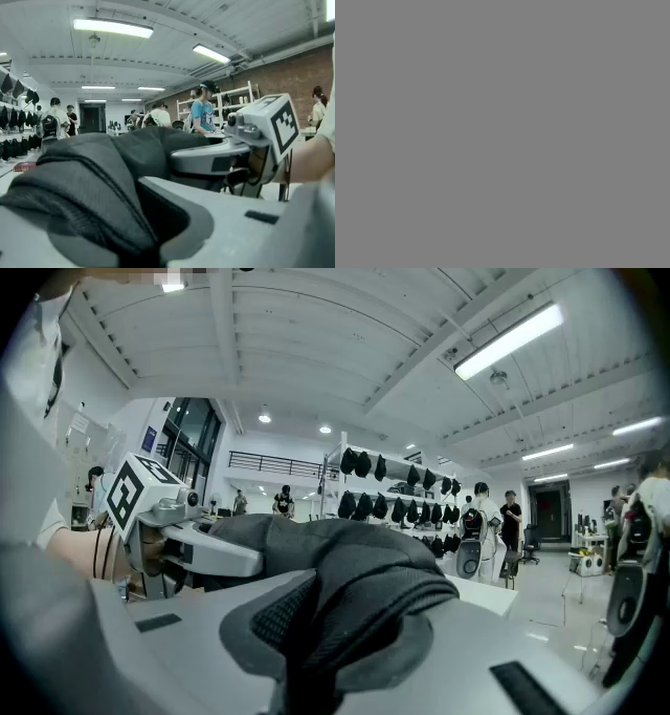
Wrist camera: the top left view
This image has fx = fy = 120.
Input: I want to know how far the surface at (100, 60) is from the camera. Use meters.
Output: About 2.664 meters
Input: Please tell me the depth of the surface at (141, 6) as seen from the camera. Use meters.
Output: About 1.218 meters
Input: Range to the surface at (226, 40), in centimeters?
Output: About 248.9 centimeters
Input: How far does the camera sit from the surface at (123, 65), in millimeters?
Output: About 3065 millimeters
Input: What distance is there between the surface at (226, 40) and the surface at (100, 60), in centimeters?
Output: About 323.5 centimeters
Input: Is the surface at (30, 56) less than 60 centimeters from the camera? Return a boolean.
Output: False
